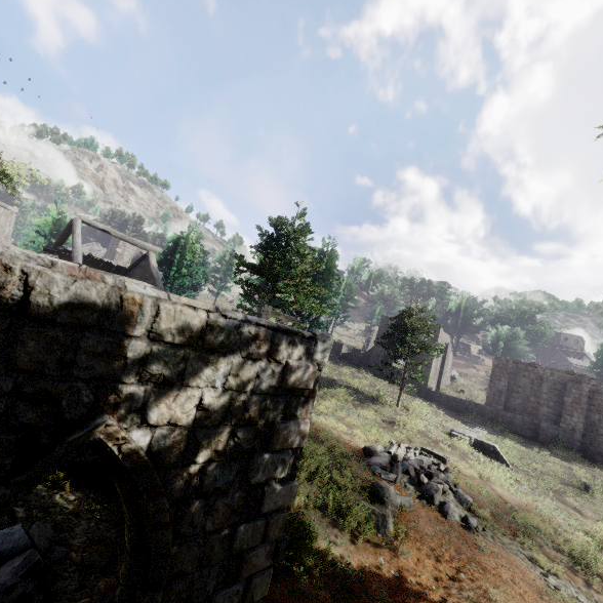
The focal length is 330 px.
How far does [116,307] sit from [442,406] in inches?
1221

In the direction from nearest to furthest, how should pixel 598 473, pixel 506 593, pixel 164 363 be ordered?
pixel 164 363, pixel 506 593, pixel 598 473

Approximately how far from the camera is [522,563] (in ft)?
32.2

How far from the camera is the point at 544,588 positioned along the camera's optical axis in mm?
8920

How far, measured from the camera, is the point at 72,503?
6.90 metres

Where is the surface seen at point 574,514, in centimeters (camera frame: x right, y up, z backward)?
(1261, -984, -1536)

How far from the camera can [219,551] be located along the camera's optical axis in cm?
402

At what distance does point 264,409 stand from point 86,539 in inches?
199

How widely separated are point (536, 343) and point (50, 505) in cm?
7422

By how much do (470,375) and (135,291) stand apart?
51249 mm

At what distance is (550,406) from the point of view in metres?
26.0

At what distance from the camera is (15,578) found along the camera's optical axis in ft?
15.2

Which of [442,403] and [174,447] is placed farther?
[442,403]

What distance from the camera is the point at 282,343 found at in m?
4.41

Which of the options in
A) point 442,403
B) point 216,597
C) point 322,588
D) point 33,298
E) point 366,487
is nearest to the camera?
point 33,298

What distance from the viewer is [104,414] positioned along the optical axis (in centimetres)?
286

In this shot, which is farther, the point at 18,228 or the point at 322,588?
the point at 18,228

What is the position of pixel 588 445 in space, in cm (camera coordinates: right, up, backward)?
(2082, -1051, -2418)

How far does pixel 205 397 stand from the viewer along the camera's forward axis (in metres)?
3.63

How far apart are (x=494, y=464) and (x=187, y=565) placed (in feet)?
63.0

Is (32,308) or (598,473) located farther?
(598,473)

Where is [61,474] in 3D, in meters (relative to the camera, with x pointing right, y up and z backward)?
(-5.33, -3.84, -7.22)

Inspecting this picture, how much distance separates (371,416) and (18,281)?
1958 cm
